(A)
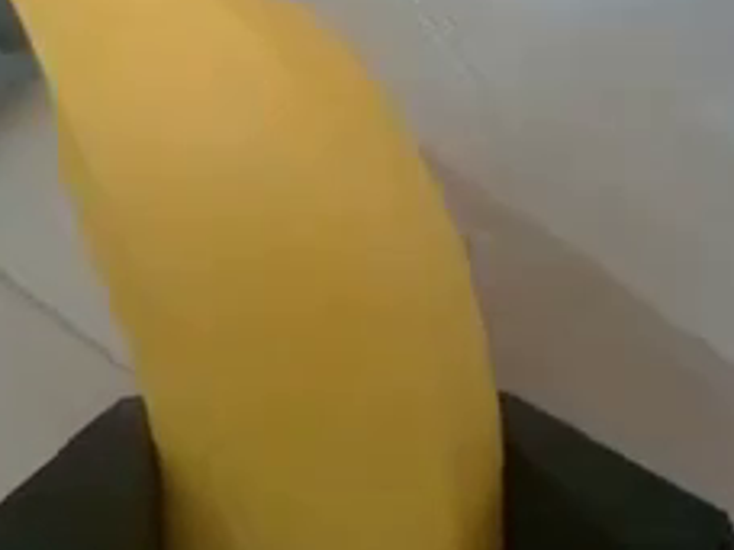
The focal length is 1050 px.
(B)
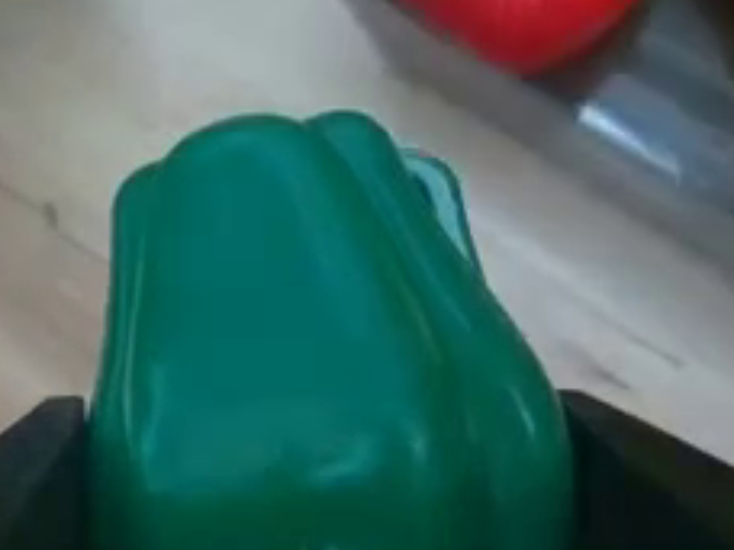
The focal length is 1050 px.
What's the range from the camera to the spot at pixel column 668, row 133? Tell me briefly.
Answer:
About 235 mm.
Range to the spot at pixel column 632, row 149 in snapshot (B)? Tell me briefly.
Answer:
235 mm from the camera.
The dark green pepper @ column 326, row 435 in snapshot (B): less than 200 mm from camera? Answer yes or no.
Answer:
Yes.
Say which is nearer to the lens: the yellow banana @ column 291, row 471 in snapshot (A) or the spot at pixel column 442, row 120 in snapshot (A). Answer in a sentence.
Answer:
The nearer one is the yellow banana @ column 291, row 471 in snapshot (A).
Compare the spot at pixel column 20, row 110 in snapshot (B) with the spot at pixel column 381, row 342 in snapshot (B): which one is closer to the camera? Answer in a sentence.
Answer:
The closer one is the spot at pixel column 381, row 342 in snapshot (B).
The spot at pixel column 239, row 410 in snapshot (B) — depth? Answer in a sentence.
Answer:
It's 86 mm away.
